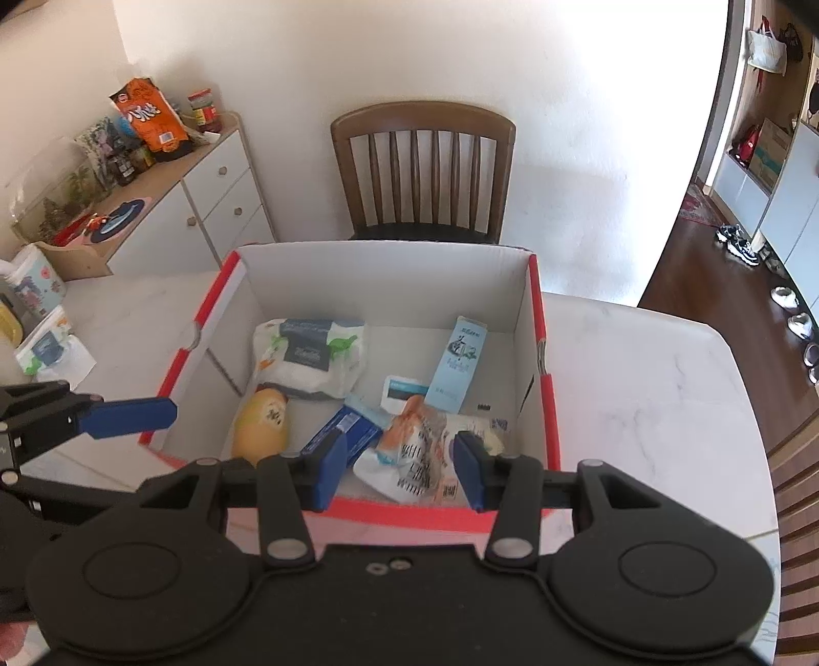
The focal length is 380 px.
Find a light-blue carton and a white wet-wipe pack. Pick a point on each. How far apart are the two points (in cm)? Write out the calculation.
Light-blue carton: pixel (458, 364), depth: about 32.1 cm
White wet-wipe pack: pixel (309, 356), depth: about 33.9 cm
Difference across the image: about 13.2 cm
Depth difference = 33.9 - 32.1 = 1.8 cm
Straight-line distance = sqrt(difference across the image^2 + depth difference^2) = sqrt(13.2^2 + 1.8^2) = 13.3 cm
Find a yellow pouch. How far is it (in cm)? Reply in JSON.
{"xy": [260, 425], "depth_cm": 29.7}
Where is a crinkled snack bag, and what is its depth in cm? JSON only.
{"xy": [425, 454], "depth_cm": 30.3}
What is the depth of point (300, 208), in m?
1.13
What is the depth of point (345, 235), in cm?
120.7
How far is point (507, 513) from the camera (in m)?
0.07
